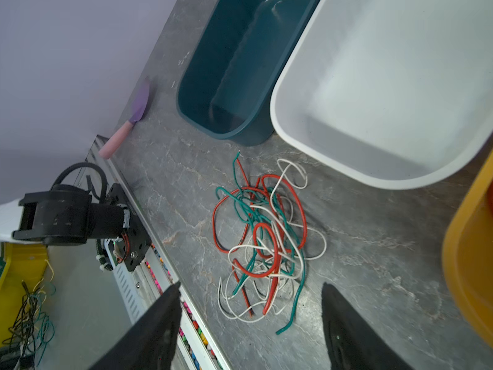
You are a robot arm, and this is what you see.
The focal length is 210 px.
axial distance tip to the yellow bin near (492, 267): 4.5 centimetres
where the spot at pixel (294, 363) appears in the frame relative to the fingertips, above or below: Below
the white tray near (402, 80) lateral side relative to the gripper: Right
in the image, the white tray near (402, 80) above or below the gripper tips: Above
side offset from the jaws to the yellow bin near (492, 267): 18.1 centimetres to the right
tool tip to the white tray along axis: 16.7 centimetres
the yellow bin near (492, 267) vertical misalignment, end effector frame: 3.8 centimetres down
